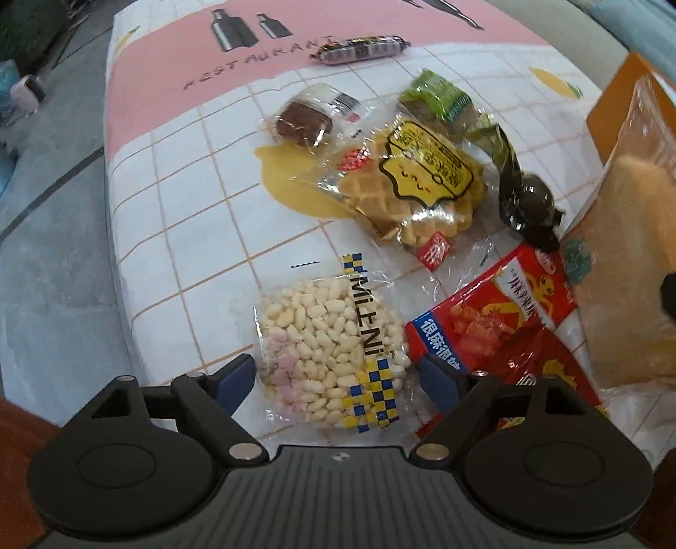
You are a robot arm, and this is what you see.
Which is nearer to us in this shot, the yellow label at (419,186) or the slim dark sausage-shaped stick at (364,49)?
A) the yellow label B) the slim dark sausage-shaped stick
A
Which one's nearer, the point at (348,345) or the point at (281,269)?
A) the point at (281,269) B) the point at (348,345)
B
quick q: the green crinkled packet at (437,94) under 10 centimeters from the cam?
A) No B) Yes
A
